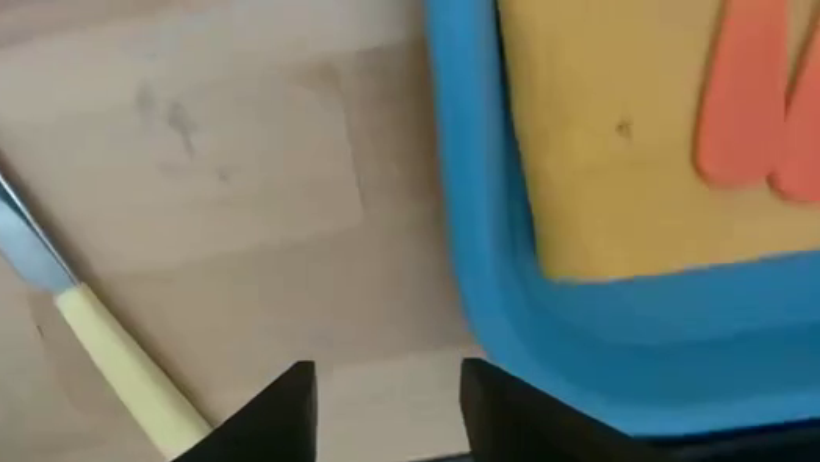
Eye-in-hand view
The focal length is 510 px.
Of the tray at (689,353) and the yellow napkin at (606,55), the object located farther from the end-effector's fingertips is the tray.
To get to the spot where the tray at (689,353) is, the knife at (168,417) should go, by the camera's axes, 0.19 metres right, 0.03 metres up and 0.02 metres back.
